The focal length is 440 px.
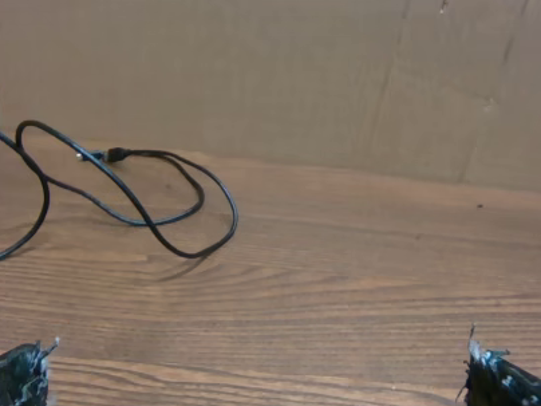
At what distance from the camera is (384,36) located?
1.822ft

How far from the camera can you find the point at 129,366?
0.287m

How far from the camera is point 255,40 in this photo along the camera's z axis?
0.555 metres

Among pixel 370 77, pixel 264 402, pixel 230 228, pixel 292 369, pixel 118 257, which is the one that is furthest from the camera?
pixel 370 77

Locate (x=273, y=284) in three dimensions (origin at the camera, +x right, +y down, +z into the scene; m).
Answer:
(0.003, 0.072, 0.382)

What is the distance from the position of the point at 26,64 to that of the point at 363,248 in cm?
48.4

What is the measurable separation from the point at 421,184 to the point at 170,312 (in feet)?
1.369

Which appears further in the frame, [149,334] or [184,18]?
[184,18]

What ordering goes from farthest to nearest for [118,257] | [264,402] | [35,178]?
[35,178] → [118,257] → [264,402]

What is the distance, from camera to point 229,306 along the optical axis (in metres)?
0.350

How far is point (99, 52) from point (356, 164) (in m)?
0.376

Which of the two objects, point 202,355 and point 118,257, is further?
point 118,257

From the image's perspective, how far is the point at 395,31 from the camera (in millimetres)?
553

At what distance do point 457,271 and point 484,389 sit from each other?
1.235ft

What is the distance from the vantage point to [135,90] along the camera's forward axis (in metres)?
0.579

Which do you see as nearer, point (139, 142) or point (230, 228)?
point (230, 228)

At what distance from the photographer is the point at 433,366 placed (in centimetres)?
32.2

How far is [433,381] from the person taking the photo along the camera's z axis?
0.309 m

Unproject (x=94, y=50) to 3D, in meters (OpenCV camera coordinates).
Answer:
(-0.225, -0.194, 0.556)

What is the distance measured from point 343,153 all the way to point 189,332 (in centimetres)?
38.2

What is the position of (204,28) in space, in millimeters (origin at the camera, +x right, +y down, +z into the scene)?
(-83, -216, 547)

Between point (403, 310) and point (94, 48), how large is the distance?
481 millimetres

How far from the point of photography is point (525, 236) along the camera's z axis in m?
0.521
